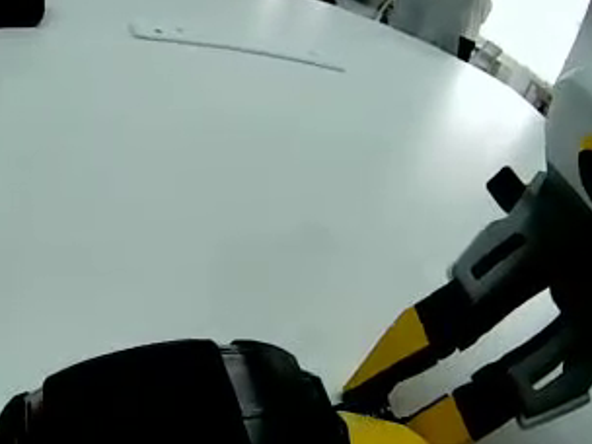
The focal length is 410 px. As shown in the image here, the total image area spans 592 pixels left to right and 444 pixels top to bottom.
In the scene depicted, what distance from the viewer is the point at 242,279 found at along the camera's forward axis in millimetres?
202

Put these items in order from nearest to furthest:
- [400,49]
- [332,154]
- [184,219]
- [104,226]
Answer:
[104,226] < [184,219] < [332,154] < [400,49]

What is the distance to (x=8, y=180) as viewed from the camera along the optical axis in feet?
0.602

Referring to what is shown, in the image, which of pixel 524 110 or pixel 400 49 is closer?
pixel 400 49

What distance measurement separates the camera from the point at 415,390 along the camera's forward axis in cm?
19.5

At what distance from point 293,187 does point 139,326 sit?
0.148 m

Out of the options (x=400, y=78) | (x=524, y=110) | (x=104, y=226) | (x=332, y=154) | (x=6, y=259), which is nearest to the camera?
(x=6, y=259)

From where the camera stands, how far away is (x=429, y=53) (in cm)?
97.7

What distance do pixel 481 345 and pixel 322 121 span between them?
235 millimetres

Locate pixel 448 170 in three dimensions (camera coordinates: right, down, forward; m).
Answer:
(0.165, -0.053, 0.416)

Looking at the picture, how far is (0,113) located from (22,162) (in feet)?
0.199

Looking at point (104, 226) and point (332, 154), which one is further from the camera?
point (332, 154)

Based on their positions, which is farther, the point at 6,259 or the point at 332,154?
the point at 332,154

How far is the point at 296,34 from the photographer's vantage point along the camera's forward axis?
1.944 ft

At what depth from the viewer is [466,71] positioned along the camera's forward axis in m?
1.038

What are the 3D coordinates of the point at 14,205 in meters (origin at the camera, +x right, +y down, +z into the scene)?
(-0.141, -0.009, 0.174)

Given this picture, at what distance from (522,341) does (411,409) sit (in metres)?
0.135

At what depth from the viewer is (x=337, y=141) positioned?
0.355 metres

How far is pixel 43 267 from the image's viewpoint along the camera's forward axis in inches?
6.22

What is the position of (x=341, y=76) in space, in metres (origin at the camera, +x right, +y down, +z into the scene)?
(0.065, -0.181, 0.501)

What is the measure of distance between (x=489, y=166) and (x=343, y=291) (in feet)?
1.207

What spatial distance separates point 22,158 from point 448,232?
0.309 meters

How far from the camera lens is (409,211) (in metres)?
0.317
